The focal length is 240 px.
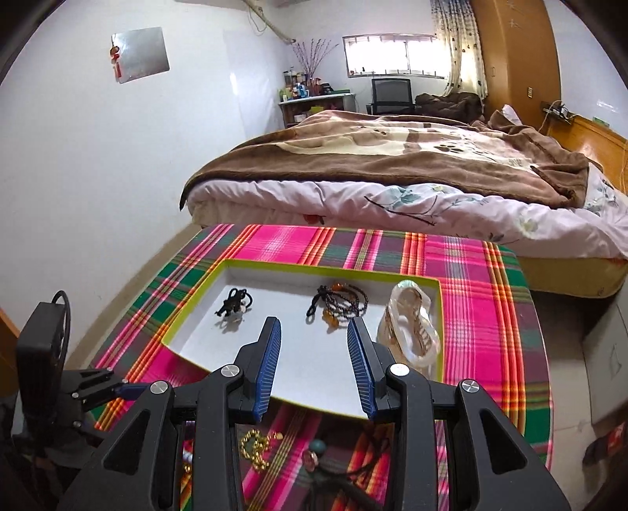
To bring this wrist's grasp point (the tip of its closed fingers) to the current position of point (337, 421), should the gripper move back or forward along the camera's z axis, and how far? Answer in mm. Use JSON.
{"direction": "forward", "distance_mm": 45}

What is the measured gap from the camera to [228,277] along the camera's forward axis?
1.088ft

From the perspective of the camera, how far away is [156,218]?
1.264 m

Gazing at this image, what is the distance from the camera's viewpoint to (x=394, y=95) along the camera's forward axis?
198.8 cm

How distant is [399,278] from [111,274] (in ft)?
4.758

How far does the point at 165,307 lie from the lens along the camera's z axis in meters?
0.315

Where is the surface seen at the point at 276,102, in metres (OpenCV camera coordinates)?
(-0.375, -1.715, 2.148)

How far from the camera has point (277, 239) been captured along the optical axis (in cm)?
40.1

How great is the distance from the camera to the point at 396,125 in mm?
1281

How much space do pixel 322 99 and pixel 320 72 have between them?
0.454 metres

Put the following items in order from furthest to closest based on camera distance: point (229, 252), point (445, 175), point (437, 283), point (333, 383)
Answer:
point (445, 175) → point (229, 252) → point (437, 283) → point (333, 383)

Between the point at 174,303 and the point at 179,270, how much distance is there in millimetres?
82

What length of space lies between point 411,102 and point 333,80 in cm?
91.5

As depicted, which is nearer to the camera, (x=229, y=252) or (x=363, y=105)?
(x=229, y=252)

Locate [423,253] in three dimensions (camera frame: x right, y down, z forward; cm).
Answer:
(15.7, -1.4, 31.6)

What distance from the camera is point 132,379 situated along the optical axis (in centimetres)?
21.9

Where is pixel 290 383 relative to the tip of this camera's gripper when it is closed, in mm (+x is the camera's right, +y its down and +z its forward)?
(-21, 76, 78)

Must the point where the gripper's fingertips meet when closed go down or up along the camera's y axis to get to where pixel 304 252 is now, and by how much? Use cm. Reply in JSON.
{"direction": "up", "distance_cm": 5.3}

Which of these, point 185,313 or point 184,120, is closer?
point 185,313

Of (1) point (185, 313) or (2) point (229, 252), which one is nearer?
(1) point (185, 313)

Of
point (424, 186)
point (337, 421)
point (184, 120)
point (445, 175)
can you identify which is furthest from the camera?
point (184, 120)

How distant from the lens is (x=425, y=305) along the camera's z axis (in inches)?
8.13

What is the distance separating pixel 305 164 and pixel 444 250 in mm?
615

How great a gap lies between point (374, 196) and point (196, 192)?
24.54 inches

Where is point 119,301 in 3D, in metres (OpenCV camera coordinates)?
(-1.117, 0.219, 1.061)

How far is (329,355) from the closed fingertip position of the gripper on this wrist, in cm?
11.1

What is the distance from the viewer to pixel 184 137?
131.3cm
